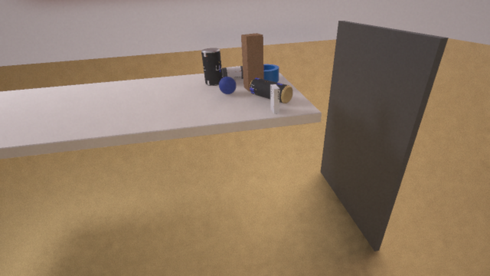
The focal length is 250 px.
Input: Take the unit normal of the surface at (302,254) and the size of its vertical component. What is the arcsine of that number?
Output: 90 degrees
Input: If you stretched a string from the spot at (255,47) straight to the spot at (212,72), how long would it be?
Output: 188 mm
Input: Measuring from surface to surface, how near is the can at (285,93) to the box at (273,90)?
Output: 22 mm
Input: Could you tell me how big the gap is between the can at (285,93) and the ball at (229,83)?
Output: 48 mm
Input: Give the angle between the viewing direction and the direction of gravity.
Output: 61 degrees
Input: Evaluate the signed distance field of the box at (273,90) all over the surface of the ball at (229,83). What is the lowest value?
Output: 161 mm
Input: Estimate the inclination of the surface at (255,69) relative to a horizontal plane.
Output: 90 degrees
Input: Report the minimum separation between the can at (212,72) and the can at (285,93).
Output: 165 mm
